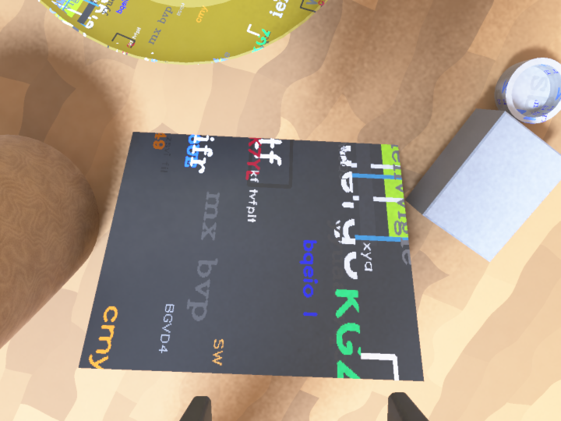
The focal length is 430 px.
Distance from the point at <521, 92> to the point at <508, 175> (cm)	5 centimeters
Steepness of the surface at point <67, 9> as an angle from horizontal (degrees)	39 degrees
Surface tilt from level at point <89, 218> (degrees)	87 degrees
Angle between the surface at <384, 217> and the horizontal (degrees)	42 degrees
